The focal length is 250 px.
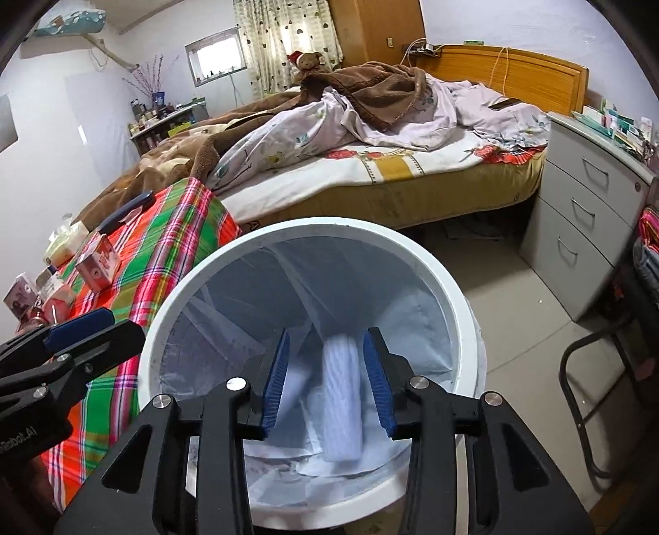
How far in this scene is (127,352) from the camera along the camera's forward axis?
0.308 ft

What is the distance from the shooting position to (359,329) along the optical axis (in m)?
0.262

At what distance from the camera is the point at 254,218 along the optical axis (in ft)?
1.842

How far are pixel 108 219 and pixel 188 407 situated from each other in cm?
51.4

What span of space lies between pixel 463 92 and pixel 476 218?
2.059 feet

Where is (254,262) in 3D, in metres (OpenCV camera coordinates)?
(-0.067, -0.010, 0.242)

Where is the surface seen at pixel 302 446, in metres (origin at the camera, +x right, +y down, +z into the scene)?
(-0.021, 0.181, 0.218)

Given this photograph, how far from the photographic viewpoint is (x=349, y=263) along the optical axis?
235 mm

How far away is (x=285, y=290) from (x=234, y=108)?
102.90 inches

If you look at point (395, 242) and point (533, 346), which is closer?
point (395, 242)

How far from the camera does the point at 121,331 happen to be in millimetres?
94

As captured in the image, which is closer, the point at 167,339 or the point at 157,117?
the point at 167,339

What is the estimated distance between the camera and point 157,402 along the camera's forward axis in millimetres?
61

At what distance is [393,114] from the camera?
0.693 m

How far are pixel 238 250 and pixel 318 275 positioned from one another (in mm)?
83

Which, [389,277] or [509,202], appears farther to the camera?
[509,202]

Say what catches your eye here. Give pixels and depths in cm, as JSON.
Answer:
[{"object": "bed", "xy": [371, 165], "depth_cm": 57.8}, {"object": "liner bag", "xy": [416, 325], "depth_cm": 18.2}, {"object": "bin", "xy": [412, 255], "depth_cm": 18.0}]

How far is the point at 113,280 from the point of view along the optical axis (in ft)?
0.819
